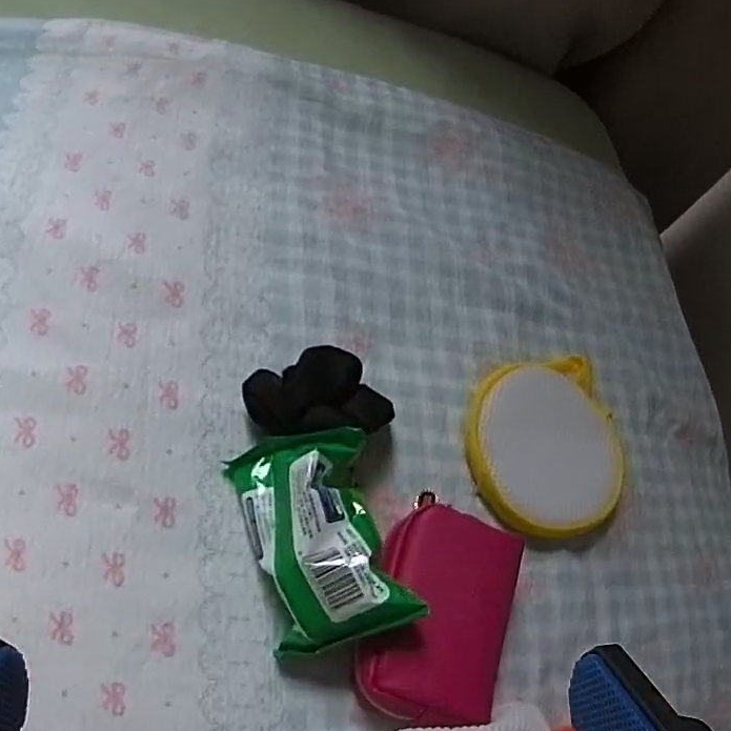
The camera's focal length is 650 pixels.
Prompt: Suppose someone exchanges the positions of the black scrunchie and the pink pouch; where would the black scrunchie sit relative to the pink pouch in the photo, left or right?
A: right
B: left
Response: A

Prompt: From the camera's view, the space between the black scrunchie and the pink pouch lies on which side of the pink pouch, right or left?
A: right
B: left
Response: B

